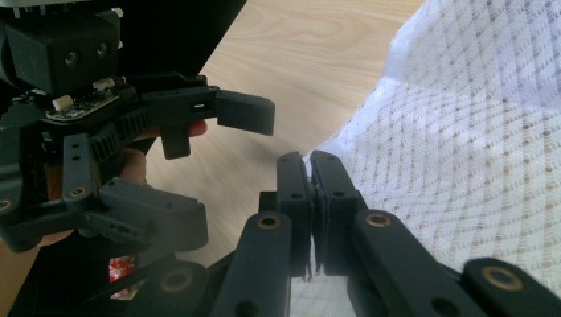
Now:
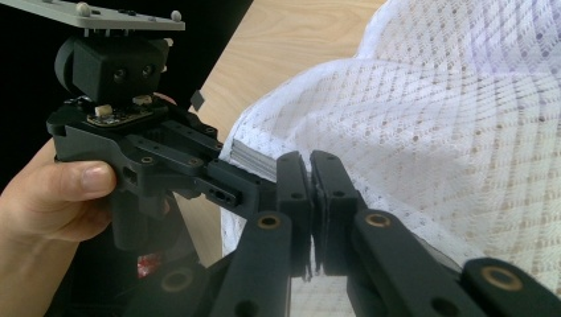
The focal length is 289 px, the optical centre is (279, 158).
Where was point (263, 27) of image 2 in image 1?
[260, 28]
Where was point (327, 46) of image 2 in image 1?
[332, 56]
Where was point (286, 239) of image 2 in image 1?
on the gripper
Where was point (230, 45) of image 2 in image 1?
[222, 45]
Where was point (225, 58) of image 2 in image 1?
[216, 58]
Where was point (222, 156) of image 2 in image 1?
moved
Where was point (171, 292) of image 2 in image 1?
on the gripper
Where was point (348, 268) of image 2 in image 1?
on the gripper
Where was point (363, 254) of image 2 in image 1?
on the gripper
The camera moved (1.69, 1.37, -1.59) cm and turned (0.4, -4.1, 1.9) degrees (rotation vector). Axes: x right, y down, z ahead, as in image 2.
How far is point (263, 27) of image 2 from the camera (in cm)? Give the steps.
Match in image 1: (260, 28)
Lens distortion: small
Without the rotation = (260, 28) rotated by (-0.4, 4.1, -1.9) degrees = (276, 31)
Disparity in x = 276 − 263 = 13 px
Pixels from centre = 276 − 279 = -3 px
Depth = (focal length × move right − pixels from centre × move ahead) ÷ disparity = (289 × 1.69 − (-3) × (-1.59)) ÷ 13 = (488.41 − 4.77) ÷ 13 = 483.64 ÷ 13 = 37.2 cm
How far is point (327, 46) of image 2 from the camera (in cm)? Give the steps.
Match in image 1: (332, 56)
Lens distortion: small
Without the rotation = (332, 56) rotated by (-0.4, 4.1, -1.9) degrees = (350, 55)
Disparity in x = 350 − 327 = 23 px
Pixels from centre = 350 − 279 = 71 px
Depth = (focal length × move right − pixels from centre × move ahead) ÷ disparity = (289 × 1.69 − 71 × (-1.59)) ÷ 23 = (488.41 − (-112.89)) ÷ 23 = 601.3 ÷ 23 = 26.1 cm
